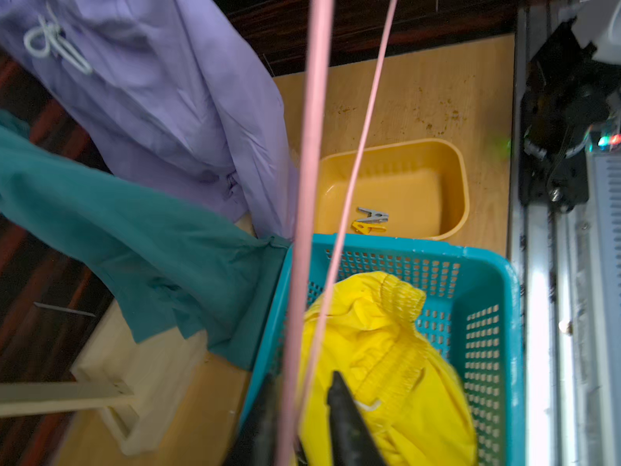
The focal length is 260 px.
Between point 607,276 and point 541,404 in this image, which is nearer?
point 541,404

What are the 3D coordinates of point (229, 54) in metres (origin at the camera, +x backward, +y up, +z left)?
(-0.246, 0.159, 0.077)

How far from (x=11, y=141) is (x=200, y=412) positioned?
0.426m

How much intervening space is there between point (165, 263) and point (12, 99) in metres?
0.444

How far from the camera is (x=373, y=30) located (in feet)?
2.020

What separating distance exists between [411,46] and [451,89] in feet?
0.629

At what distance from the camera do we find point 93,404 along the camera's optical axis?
0.405 m

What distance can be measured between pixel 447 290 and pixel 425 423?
0.147 m

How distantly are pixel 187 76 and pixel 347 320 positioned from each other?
1.021ft

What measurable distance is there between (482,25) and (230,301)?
700 mm

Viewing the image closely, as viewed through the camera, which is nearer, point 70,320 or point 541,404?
point 541,404

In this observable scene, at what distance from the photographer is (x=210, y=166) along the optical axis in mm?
415

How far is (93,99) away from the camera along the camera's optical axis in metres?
0.334

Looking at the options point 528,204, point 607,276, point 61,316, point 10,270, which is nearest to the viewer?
point 607,276

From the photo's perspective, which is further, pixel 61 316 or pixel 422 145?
pixel 61 316

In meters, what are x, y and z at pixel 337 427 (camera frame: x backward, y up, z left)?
(-0.064, -0.045, -0.006)

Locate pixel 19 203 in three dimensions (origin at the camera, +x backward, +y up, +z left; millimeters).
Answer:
(-158, 18, 186)

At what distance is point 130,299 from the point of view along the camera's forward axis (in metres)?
0.485

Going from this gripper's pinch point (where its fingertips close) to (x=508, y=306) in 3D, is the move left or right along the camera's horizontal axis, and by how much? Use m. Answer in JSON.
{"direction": "right", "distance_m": 0.190}

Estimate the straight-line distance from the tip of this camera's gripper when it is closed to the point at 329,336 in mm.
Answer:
230

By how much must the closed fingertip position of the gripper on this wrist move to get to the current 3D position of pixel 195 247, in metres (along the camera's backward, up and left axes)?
(-0.174, 0.037, 0.116)

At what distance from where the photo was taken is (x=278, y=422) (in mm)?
74

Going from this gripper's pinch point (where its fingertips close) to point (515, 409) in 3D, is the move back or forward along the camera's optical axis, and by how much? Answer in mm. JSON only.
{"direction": "forward", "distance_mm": 125}

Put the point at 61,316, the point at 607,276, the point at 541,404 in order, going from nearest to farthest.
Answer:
the point at 541,404 < the point at 607,276 < the point at 61,316

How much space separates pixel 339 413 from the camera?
0.219 feet

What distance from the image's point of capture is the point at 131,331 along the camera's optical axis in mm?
503

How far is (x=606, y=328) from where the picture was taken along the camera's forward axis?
1.005 feet
